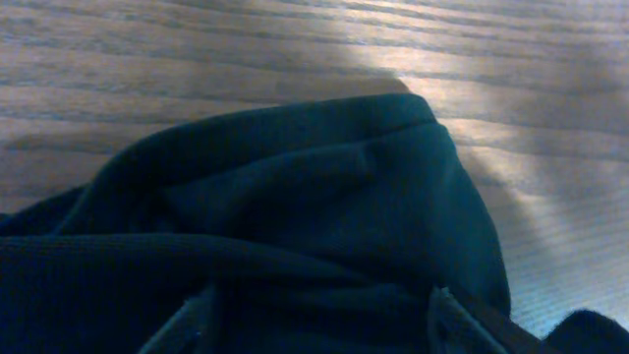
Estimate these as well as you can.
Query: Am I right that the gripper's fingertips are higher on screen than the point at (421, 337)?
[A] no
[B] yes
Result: B
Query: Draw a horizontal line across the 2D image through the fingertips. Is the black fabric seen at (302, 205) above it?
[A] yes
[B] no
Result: A
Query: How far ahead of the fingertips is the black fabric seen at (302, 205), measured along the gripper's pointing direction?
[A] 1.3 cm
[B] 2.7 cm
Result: B
